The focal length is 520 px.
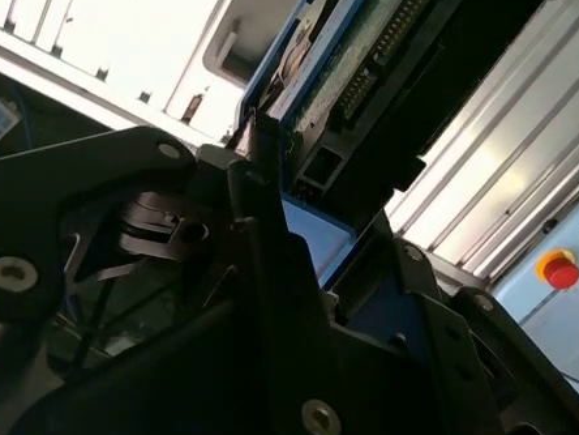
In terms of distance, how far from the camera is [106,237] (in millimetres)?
104

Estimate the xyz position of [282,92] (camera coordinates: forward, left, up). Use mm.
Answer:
(185, 3, 45)

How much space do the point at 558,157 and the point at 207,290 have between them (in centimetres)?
47.6

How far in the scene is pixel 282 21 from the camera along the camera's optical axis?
0.401 metres

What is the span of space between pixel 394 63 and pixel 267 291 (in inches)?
2.69

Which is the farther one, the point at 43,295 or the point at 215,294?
the point at 215,294

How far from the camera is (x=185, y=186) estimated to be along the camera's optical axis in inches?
4.45

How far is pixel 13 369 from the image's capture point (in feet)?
0.223

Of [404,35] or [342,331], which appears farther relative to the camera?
[404,35]

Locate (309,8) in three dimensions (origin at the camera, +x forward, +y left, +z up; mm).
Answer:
(200, -8, 82)

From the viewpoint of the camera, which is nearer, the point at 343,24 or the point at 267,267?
the point at 267,267

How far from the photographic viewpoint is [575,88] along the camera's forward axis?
0.452 metres

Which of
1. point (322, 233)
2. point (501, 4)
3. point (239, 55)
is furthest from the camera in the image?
point (239, 55)

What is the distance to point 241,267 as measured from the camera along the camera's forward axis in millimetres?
93

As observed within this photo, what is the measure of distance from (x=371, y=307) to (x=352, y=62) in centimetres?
6.1

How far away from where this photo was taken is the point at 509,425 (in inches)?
3.94

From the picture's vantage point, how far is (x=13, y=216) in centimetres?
7.7

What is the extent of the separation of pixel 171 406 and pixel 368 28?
4.05 inches

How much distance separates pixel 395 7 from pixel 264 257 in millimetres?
69

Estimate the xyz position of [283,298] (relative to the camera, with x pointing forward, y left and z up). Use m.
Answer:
(0.085, 0.001, -0.013)

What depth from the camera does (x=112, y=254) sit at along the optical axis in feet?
0.351

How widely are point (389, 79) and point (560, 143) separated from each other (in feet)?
1.386

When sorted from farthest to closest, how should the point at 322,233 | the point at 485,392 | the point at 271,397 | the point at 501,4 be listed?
the point at 322,233
the point at 501,4
the point at 485,392
the point at 271,397
